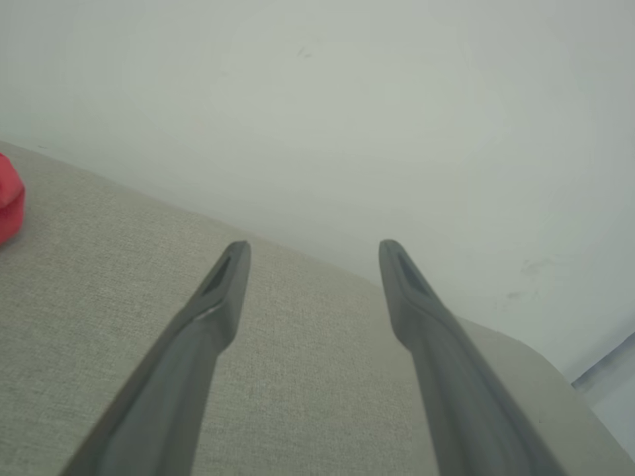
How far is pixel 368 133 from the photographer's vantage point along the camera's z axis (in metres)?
0.597

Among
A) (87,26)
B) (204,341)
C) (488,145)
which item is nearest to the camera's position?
(204,341)

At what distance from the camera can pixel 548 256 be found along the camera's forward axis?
788 millimetres

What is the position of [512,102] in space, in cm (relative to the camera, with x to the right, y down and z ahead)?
(37.5, -26.1, 59.5)

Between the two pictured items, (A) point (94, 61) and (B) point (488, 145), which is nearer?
(A) point (94, 61)

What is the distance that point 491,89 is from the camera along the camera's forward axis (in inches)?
22.83

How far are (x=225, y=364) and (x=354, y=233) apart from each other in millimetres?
473

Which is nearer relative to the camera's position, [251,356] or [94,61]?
[251,356]

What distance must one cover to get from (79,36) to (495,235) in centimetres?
88.2

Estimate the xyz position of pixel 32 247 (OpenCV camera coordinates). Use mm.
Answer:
(-240, 8, 270)

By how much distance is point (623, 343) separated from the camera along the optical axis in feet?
3.307

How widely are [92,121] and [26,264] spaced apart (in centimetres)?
39.9

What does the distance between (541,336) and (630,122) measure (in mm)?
620

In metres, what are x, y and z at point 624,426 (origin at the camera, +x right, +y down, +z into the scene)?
(0.936, 0.577, 0.922)

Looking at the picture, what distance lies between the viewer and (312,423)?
0.860 feet

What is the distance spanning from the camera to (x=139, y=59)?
1.665ft

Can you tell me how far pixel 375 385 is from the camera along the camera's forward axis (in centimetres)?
32.8

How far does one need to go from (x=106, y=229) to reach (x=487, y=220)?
2.341 ft

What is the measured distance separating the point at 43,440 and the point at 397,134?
1.995 ft

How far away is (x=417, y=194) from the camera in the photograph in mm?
668

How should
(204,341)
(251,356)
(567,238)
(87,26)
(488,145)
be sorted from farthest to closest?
(567,238) > (488,145) > (87,26) > (251,356) > (204,341)

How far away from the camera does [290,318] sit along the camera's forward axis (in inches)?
13.74

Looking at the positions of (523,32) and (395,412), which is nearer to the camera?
(395,412)
